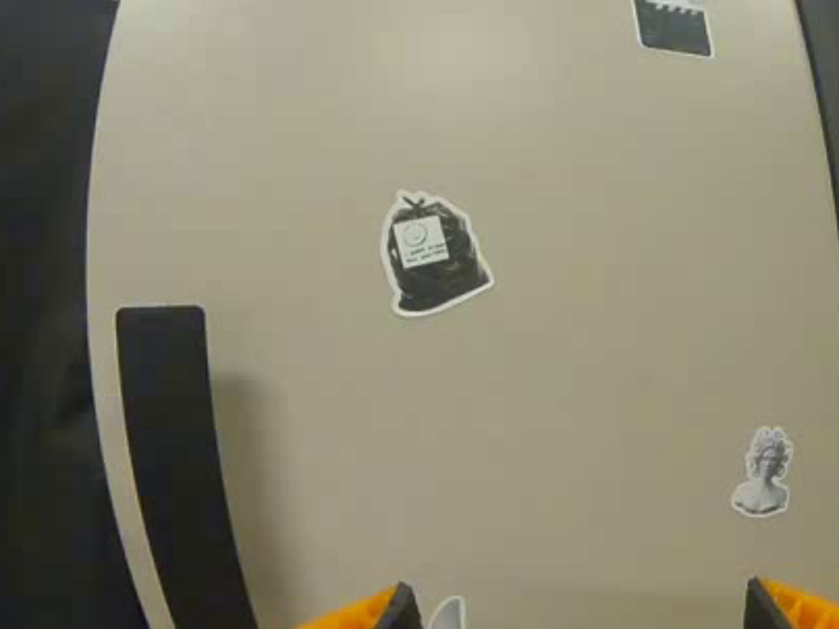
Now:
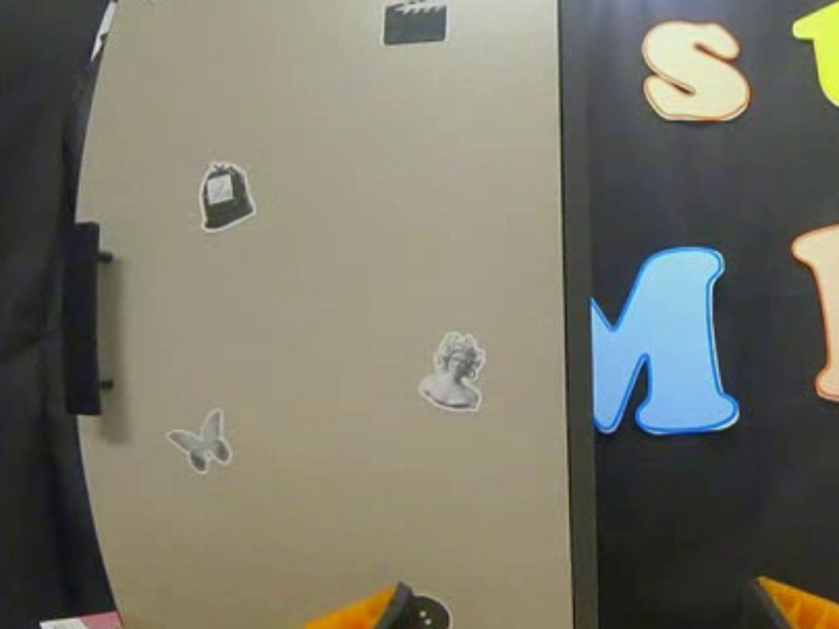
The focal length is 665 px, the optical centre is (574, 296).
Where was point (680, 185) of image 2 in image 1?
hidden
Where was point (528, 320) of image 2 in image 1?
[824, 402]
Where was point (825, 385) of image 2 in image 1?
out of view
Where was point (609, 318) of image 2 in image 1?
hidden
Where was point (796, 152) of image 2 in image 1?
out of view
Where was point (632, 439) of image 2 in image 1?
hidden
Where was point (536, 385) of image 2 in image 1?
[832, 470]
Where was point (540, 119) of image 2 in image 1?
[815, 170]
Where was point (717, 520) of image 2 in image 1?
out of view
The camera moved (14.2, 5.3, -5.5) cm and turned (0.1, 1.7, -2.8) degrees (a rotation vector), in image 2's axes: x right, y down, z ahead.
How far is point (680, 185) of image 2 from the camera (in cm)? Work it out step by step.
In image 1: hidden, so can't triangulate
Depth ≈ 103.4 cm
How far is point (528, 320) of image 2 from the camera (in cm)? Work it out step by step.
In image 1: (824, 402)
Lens distortion: too large to triangulate
Depth ≈ 38.0 cm
